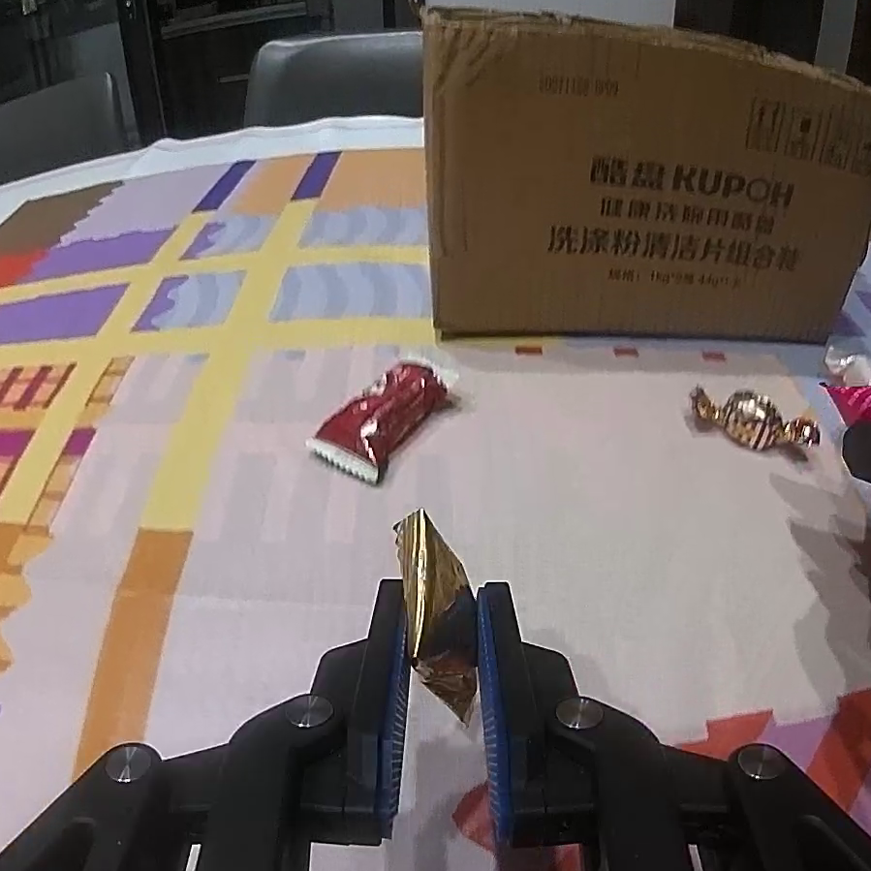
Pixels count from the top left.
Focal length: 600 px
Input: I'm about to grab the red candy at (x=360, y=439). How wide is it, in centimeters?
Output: 2.6
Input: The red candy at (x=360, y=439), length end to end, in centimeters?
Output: 5.8
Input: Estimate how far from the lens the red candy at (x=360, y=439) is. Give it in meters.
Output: 0.227
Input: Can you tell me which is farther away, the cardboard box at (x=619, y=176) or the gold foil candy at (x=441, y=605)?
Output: cardboard box
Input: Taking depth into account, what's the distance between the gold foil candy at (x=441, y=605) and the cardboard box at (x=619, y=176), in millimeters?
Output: 203
